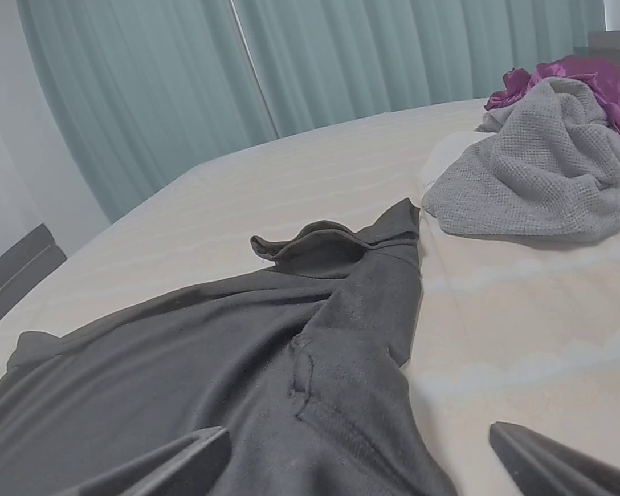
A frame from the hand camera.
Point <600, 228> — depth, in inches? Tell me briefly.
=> Point <600, 228> appears at a camera distance of 6.1 in.
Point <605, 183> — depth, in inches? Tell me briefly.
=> Point <605, 183> appears at a camera distance of 6.4 in.
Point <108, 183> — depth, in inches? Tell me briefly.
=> Point <108, 183> appears at a camera distance of 78.9 in.
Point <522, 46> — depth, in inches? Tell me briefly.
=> Point <522, 46> appears at a camera distance of 39.5 in.
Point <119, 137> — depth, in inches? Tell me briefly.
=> Point <119, 137> appears at a camera distance of 70.0 in.
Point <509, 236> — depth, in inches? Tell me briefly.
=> Point <509, 236> appears at a camera distance of 7.9 in.
